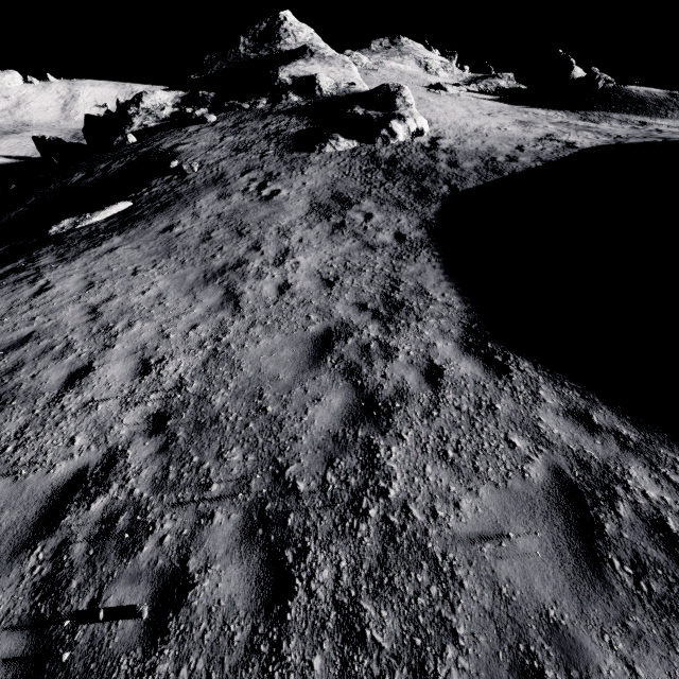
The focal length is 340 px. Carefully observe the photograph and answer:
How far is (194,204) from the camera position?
12734 millimetres

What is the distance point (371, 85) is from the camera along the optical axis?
30.9m

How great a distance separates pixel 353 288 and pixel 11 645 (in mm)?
6859

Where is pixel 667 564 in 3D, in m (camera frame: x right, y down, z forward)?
(3.02, 2.07, 3.12)

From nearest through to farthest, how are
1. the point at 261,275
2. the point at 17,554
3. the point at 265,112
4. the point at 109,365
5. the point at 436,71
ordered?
the point at 17,554 < the point at 109,365 < the point at 261,275 < the point at 265,112 < the point at 436,71

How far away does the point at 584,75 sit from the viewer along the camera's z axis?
1487 inches

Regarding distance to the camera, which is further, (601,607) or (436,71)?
(436,71)

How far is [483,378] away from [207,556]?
423cm

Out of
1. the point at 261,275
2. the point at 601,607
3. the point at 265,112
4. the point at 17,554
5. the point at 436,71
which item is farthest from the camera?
the point at 436,71

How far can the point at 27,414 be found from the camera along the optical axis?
5031 millimetres

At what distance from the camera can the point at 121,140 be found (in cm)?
2533

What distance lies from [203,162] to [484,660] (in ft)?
65.6

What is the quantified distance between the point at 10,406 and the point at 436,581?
635 centimetres

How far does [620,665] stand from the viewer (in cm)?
262

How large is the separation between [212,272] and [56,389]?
421cm

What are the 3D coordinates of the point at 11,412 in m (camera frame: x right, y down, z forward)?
(-4.90, 1.08, 5.07)

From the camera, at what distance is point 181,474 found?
426 centimetres

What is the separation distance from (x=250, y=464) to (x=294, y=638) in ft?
5.97

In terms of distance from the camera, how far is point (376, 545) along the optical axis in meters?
3.43

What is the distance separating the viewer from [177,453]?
451cm

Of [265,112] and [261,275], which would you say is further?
[265,112]

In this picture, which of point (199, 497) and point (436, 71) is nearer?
point (199, 497)

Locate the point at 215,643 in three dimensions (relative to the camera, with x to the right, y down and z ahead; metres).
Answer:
(-1.08, 2.65, 2.96)
